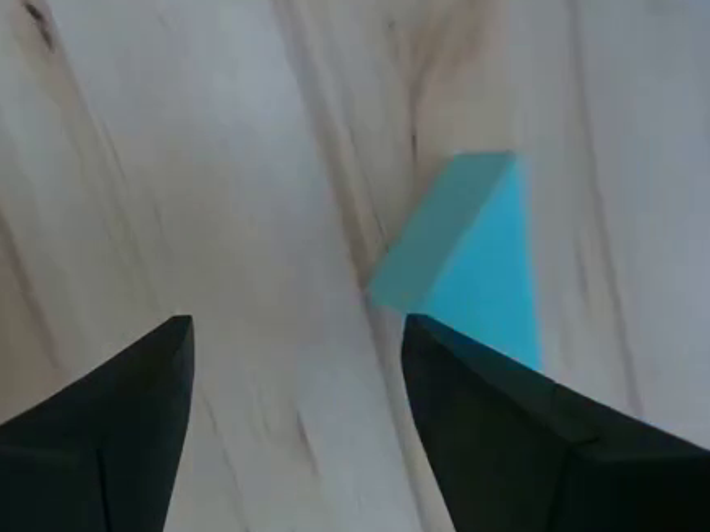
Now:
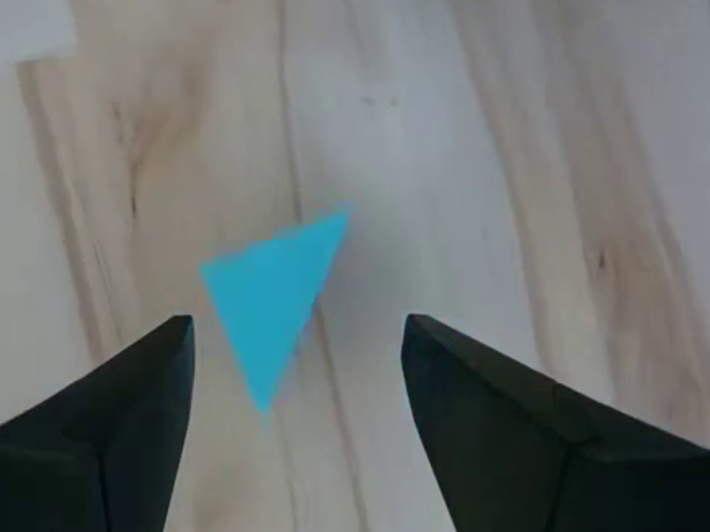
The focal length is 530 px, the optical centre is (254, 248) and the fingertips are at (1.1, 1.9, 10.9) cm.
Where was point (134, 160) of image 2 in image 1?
[412, 80]
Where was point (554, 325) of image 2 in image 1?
out of view
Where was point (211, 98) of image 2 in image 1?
[495, 5]
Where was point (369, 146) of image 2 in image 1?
[656, 58]
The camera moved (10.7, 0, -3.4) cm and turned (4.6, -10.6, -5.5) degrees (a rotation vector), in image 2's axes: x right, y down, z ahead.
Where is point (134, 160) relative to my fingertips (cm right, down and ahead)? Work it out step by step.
Same point in image 1: (412, 80)
Lens distortion: small
Corrected for the turn = (412, 80) rotated by (-4.6, 10.6, 5.5) degrees = (536, 136)
Disparity in x = 536 − 134 = 402 px
Pixels from centre = 536 − 254 = 282 px
Depth = (focal length × move right − pixels from centre × move ahead) / disparity = (530 × 10.7 − 282 × (-3.4)) / 402 = (5671 − (-958.8)) / 402 = 6629.8 / 402 = 16.5 cm
Right of the camera = (x − centre x) × depth / focal length = (134 − 254) × 16.5 / 530 = -3.7 cm
Down from the camera = (y − centre y) × depth / focal length = (160 − 248) × 16.5 / 530 = -2.7 cm
Offset = (right, down, depth) − fingertips = (-3.7, -2.7, 16.5) − (1.1, 1.9, 10.9) = (-4.8, -4.6, 5.6) cm
Between the fingers? no
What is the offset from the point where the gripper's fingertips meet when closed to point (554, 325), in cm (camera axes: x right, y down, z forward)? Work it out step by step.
Same point in image 1: out of view, so can't triangulate
Estimated depth ≈ 16.0 cm
Right of the camera = (x − centre x) × depth / focal length = (554 − 254) × 16.0 / 530 = 9.1 cm
Down from the camera = (y − centre y) × depth / focal length = (325 − 248) × 16.0 / 530 = 2.3 cm
Offset = (right, down, depth) − fingertips = (9.1, 2.3, 16.0) − (1.1, 1.9, 10.9) = (8.0, 0.4, 5.1) cm
Between the fingers? no
